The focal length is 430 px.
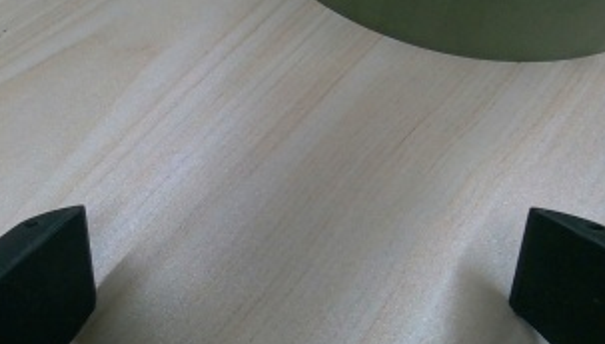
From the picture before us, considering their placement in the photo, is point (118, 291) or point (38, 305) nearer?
point (38, 305)

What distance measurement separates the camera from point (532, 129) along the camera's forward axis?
125 mm

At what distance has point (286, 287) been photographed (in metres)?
0.097

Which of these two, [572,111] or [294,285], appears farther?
[572,111]

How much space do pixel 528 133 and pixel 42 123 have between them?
13.3 centimetres

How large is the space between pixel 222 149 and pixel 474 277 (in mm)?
69

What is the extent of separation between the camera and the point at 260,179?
0.110 meters

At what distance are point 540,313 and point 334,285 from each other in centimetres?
4.0

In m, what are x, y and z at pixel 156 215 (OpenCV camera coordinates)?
(-0.036, 0.011, 0.103)

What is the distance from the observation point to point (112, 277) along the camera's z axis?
95 millimetres

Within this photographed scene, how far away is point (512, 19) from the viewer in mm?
122

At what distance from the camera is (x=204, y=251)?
0.100m

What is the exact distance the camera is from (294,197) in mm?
109

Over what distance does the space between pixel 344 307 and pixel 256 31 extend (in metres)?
0.087

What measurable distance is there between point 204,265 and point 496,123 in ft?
0.288

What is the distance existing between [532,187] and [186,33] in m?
0.107

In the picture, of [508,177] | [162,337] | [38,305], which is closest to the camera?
[38,305]

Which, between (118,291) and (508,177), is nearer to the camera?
(118,291)

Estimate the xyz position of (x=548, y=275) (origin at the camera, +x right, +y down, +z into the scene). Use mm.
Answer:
(45, 19, 82)

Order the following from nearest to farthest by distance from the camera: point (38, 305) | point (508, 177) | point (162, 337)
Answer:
point (38, 305), point (162, 337), point (508, 177)

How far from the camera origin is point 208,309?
0.306 ft

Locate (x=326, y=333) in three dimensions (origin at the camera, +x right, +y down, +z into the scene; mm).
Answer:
(5, 35, 93)

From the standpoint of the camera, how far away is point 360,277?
100 mm
